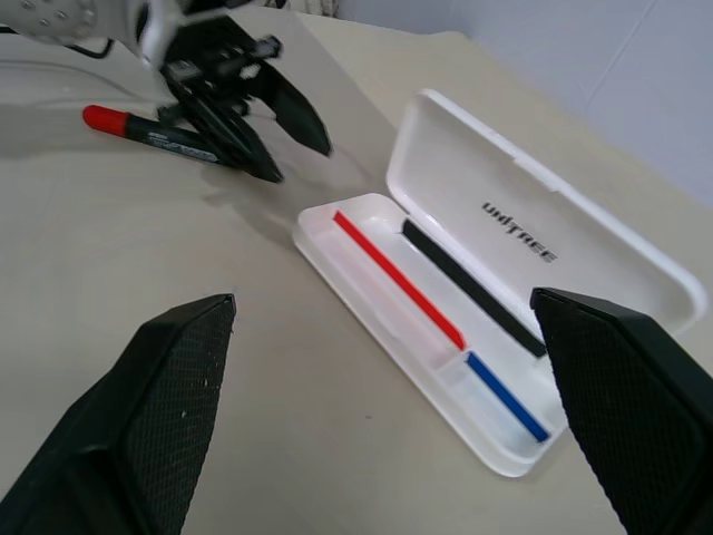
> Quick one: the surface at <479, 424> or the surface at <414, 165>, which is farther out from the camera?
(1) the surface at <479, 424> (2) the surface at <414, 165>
2
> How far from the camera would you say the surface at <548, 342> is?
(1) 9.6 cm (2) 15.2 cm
1
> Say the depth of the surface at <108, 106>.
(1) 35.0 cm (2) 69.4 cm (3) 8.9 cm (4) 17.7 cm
1
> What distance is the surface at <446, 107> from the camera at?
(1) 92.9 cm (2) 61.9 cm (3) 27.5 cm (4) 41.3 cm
3
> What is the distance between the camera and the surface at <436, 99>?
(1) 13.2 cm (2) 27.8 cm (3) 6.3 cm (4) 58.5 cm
2
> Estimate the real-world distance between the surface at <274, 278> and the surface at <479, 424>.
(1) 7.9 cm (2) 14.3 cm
2
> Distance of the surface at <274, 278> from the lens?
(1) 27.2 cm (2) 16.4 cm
1
